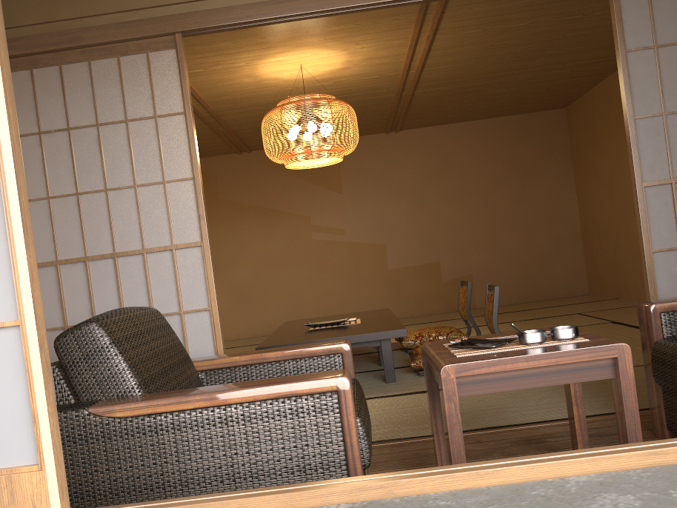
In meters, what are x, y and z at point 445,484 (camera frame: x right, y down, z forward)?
(0.20, 0.44, 1.23)

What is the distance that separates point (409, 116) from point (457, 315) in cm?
253

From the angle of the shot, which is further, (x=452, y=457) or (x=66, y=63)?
(x=66, y=63)

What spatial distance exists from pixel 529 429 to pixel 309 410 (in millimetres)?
1491

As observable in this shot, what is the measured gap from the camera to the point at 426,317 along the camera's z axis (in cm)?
855

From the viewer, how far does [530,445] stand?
2637mm

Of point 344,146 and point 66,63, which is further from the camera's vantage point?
point 344,146

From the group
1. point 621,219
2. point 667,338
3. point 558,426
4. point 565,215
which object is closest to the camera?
point 667,338

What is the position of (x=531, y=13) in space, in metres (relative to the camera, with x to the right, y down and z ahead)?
(1.44, -1.80, 4.99)

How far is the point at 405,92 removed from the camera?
686 cm

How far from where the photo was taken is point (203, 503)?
48.9 inches

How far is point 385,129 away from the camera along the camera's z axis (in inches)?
341

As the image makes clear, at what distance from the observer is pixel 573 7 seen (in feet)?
16.3

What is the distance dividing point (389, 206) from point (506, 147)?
1.73m

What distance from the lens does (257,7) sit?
2.91 meters

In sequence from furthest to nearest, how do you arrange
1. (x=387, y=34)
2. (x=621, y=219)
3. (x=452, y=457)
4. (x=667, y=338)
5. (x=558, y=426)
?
(x=621, y=219) > (x=387, y=34) > (x=558, y=426) > (x=667, y=338) > (x=452, y=457)

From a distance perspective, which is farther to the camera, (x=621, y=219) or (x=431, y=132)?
(x=431, y=132)

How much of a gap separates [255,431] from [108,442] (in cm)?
40

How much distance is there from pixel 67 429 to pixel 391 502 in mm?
998

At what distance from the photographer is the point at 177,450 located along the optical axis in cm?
175

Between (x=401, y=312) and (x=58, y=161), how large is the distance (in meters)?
5.85

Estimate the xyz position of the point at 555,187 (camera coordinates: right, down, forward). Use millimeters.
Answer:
(2893, -880, 8807)

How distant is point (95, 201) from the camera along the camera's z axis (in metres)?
3.24
